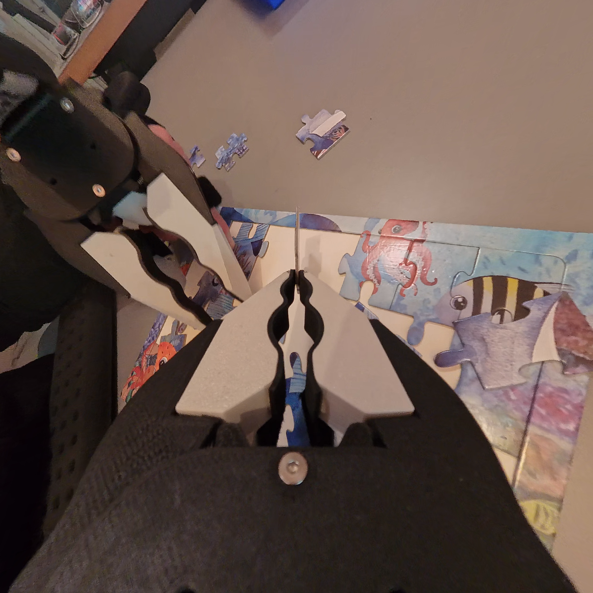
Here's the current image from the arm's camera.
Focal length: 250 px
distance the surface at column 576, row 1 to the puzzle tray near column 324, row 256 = 8 inches
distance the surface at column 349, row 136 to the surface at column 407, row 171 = 3 inches
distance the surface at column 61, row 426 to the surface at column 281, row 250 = 11 inches
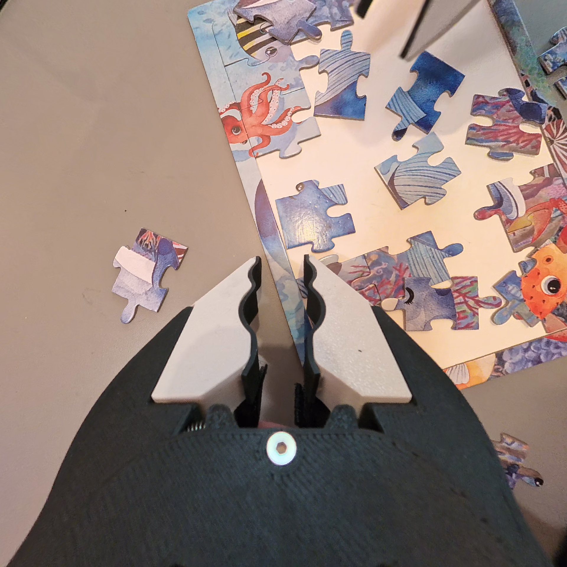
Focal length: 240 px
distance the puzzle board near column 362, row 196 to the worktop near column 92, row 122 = 8 inches
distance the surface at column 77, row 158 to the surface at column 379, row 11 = 9 inches
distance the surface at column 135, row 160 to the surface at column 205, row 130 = 2 inches
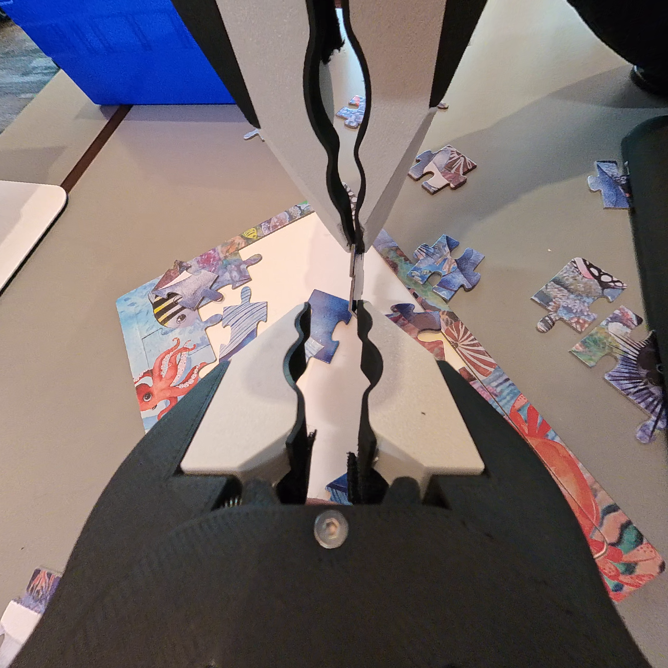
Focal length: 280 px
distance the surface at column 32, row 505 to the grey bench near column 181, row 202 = 10 inches
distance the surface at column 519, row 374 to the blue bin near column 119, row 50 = 18 inches
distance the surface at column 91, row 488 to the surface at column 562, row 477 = 11 inches
